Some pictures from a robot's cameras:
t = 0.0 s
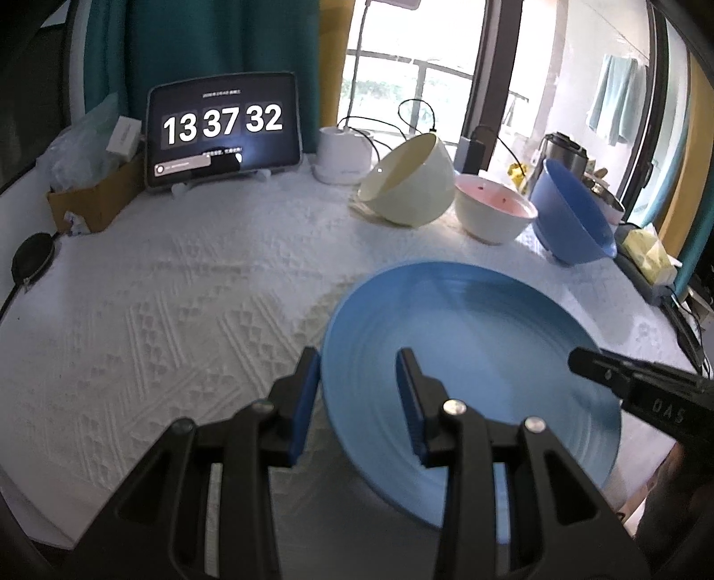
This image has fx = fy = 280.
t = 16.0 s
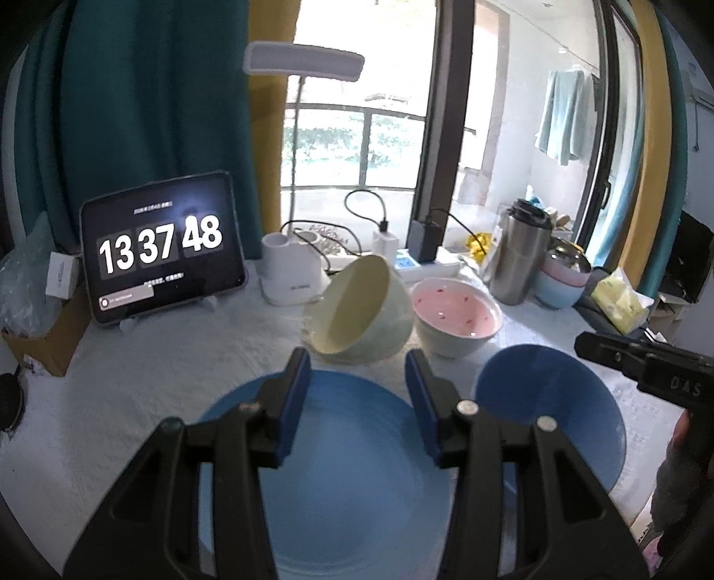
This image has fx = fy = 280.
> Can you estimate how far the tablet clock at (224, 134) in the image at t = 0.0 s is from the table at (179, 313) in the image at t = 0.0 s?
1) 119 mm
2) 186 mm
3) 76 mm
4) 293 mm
4)
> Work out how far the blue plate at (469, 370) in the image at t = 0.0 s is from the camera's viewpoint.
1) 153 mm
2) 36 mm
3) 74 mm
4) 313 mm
1)
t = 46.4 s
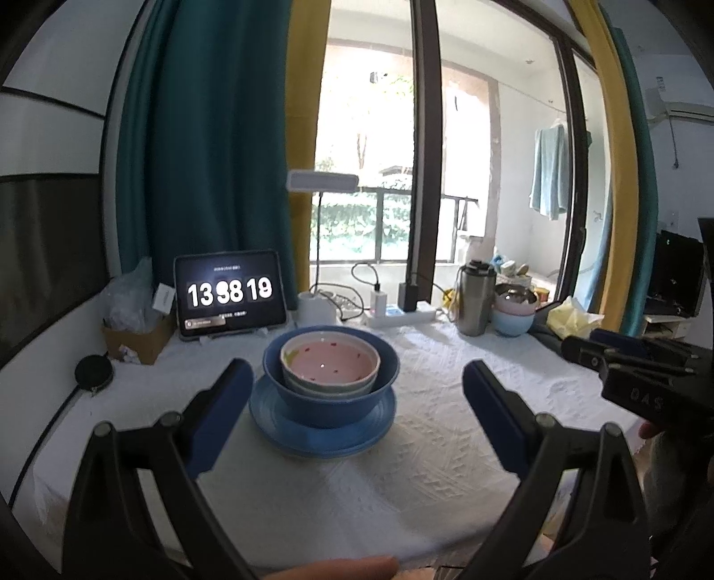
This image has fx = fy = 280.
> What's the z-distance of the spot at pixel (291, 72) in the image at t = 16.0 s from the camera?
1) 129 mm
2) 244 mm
2)
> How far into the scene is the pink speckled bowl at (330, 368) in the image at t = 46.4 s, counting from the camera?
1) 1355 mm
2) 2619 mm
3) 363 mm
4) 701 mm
3)
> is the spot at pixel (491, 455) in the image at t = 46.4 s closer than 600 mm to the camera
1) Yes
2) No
1)
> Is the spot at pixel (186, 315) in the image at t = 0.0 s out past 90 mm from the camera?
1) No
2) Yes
2)
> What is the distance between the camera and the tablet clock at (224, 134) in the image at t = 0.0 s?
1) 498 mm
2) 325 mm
2)
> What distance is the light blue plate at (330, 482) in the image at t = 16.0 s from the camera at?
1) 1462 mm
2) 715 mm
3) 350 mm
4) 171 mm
4)
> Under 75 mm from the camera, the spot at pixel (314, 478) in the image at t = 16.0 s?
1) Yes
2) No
2)
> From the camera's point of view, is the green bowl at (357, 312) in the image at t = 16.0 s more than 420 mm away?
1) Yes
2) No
2)
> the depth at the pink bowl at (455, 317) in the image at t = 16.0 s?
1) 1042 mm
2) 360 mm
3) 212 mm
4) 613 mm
2)
